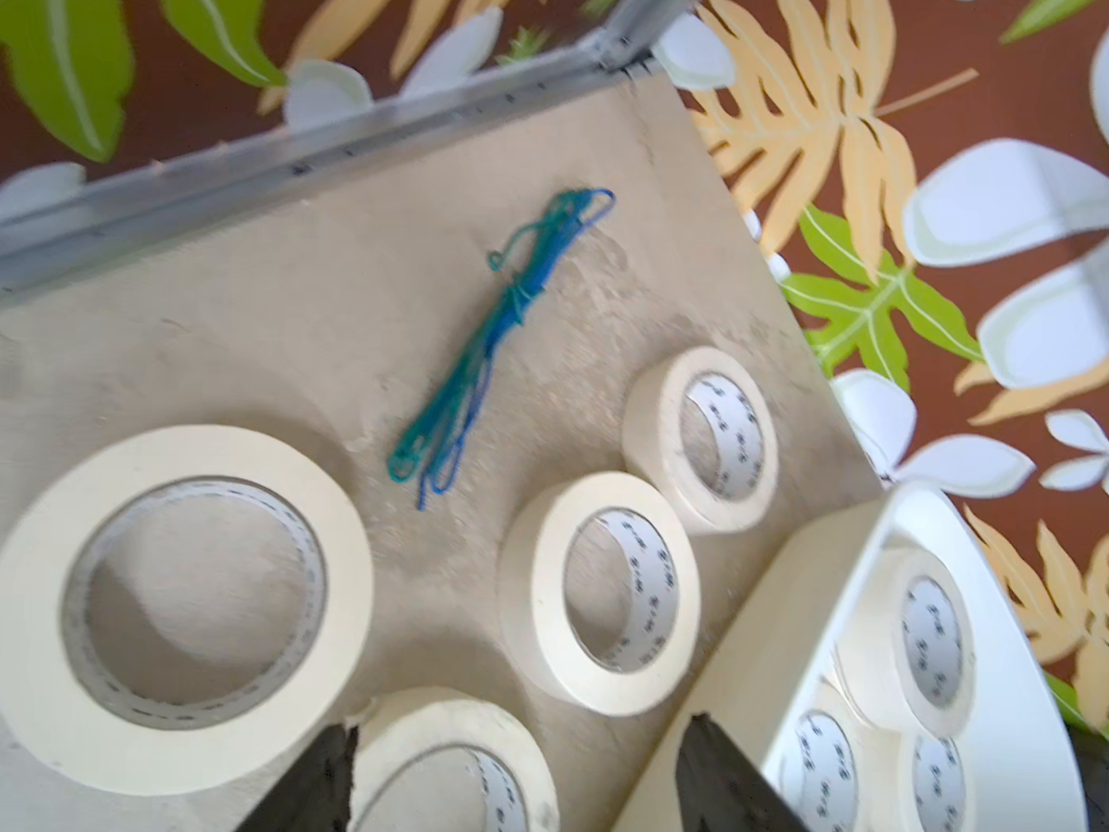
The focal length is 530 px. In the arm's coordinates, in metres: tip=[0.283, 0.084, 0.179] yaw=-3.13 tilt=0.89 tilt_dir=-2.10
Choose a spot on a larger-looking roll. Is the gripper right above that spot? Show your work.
Larger-looking roll: at (19, 596)
Where the gripper would land: (340, 676)
Gap right in the picture ~ -0.098 m
Gap up in the picture ~ 0.027 m
Picture right, in the arm's axes = (cos(yaw), sin(yaw)) = (cos(-3.13), sin(-3.13)) = (-1.000, -0.012)
Picture up, in the arm's axes = (-sin(yaw), cos(yaw)) = (0.012, -1.000)
Move = gap right * picture right + gap up * picture up = -0.098 * (-1.000, -0.012) + 0.027 * (0.012, -1.000) = (0.098, -0.026) m
Target = tip + move = (0.283, 0.084) + (0.098, -0.026) = (0.381, 0.058) m
Distance to move = sqrt(0.098**2 + (-0.026)**2) = 0.101 m
Lined up (within 0.02 m)? 0.101 >= 0.02, so no
